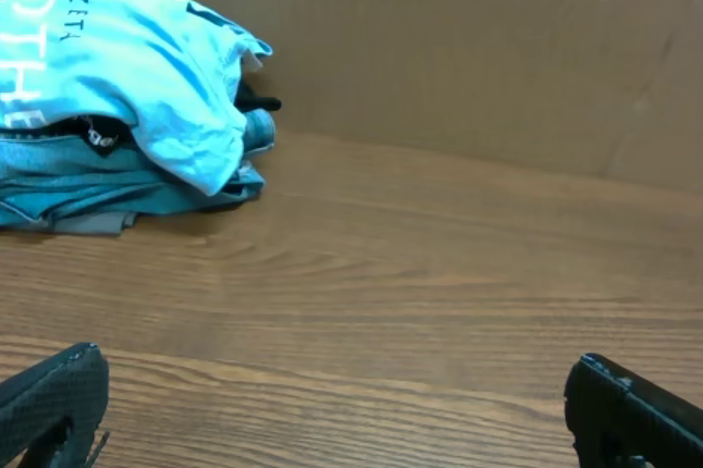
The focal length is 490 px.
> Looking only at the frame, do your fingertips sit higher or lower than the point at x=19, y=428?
In the frame, the fingertips appear higher than the point at x=19, y=428.
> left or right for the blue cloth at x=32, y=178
Left, no doubt.
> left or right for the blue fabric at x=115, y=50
Left, no doubt.
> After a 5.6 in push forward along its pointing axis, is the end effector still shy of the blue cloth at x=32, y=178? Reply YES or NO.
YES.
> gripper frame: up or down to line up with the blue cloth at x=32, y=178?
Shift down.
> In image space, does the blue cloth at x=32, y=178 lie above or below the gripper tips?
The blue cloth at x=32, y=178 appears above the gripper tips in the image.
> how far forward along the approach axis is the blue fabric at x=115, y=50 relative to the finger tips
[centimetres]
Approx. 28.9 cm.
